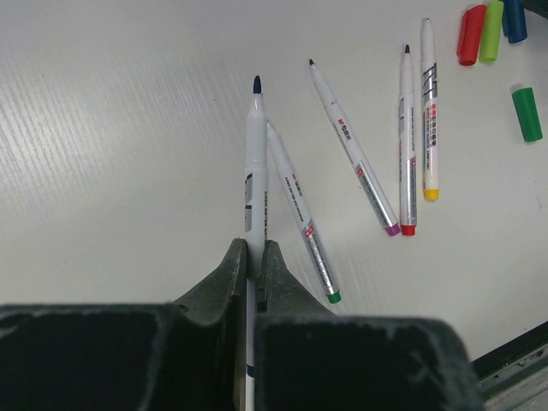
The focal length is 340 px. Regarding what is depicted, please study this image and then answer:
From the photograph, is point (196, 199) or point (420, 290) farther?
point (420, 290)

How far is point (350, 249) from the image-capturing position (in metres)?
0.234

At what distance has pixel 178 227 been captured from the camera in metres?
0.208

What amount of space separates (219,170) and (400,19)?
0.168m

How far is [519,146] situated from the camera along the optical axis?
0.264 m

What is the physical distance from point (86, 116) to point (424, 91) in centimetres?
22.5

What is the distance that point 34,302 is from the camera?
192 millimetres

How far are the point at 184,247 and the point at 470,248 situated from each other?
0.701 feet

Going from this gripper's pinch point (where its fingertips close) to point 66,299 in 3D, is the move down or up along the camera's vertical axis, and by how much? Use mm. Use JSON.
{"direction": "down", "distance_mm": 35}

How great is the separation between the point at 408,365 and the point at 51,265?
0.710 feet

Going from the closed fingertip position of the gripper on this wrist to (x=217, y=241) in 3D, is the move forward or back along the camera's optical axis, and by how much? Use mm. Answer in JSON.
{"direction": "forward", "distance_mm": 64}

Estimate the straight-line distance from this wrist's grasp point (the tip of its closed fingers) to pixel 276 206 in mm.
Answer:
74

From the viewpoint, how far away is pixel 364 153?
9.21 inches

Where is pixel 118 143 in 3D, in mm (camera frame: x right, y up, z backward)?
(-92, 38, -199)

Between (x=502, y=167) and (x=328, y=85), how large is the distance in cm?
15.7

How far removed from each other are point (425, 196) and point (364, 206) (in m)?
0.049

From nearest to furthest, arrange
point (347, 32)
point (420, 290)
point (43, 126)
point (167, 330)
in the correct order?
point (167, 330) → point (43, 126) → point (347, 32) → point (420, 290)

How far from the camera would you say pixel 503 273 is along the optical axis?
0.870ft

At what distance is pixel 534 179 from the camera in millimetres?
268

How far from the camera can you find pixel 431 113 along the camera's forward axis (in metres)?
0.237

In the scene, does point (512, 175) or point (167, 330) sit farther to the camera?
point (512, 175)

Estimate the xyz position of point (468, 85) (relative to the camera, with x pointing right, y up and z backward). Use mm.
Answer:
(148, 93, -251)

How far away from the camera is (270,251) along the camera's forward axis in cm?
12.9

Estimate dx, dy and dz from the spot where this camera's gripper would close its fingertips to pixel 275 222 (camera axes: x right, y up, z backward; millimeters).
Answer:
(0, 9, -72)

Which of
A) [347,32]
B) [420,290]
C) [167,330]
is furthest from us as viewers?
[420,290]

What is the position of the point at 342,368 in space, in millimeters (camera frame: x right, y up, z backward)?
(6, -15, -30)
